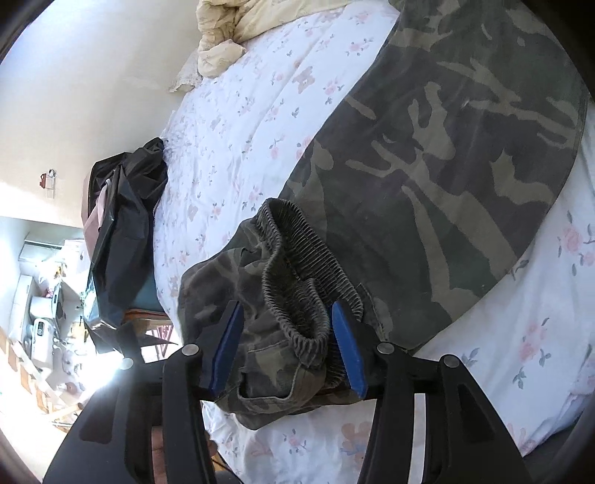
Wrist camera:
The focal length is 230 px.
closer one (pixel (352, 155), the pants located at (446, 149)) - the pants located at (446, 149)
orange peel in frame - 0
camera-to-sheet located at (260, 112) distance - 40 cm
